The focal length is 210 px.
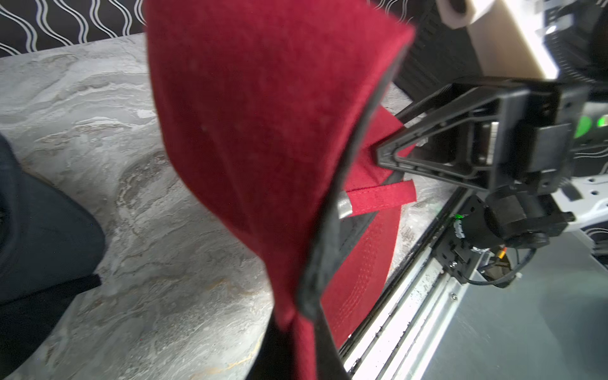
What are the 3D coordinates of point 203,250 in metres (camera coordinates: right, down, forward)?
(-0.142, 0.097, 0.314)

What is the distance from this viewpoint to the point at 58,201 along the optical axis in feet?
0.740

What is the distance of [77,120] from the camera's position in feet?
1.172

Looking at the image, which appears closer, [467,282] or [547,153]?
[547,153]

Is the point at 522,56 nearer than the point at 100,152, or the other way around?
the point at 522,56

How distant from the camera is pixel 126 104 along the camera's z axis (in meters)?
0.391

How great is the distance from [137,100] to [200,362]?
42.0cm

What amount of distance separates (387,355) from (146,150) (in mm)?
484

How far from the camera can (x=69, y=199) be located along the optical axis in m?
0.234

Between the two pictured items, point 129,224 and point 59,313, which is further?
point 129,224

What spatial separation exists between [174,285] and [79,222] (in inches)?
5.02

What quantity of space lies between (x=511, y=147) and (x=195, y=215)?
0.366 m

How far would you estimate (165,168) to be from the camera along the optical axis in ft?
1.163

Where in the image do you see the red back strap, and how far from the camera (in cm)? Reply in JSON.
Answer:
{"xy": [378, 198], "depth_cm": 15.1}

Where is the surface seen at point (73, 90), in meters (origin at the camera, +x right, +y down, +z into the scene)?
(-0.405, -0.149, 0.380)

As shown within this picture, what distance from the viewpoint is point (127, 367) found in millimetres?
242

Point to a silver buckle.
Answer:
(343, 206)

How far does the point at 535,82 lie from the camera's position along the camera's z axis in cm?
13.4

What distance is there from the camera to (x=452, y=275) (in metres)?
0.383
